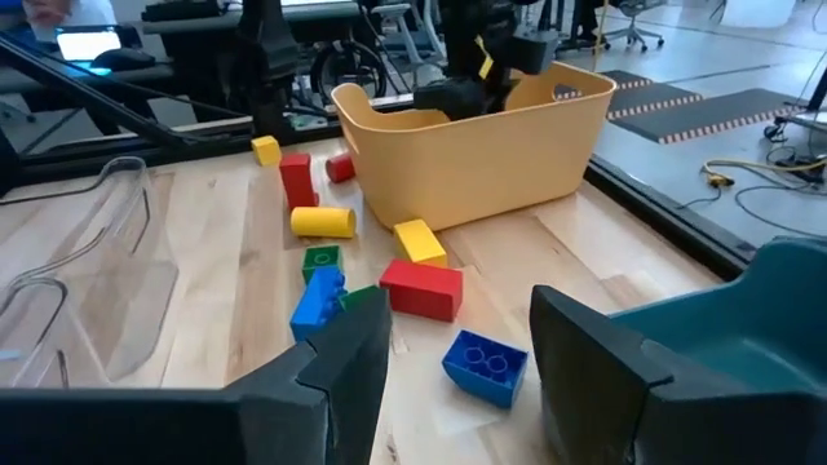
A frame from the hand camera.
Which direction, right or left, do you sweep the green block seen at (323,256) to get it closer to the gripper, as the camera sees it?
=> right
When passing the green block seen at (323,256) over to the blue block seen at (483,363), does the object travel leftward in the photo?
=> no
Reading this image like a line of English text, which would you reach first, the yellow cylinder seen at (317,221) or the blue block seen at (483,363)?
=> the yellow cylinder
If this image loads line by line from the top down, which of the blue block seen at (483,363) or the yellow cylinder seen at (317,221) appears on screen first?
=> the yellow cylinder
A scan reads the image's pixels row by row starting from the top. Which does it reach first, the blue block seen at (483,363) or the red block seen at (423,286)?
=> the red block
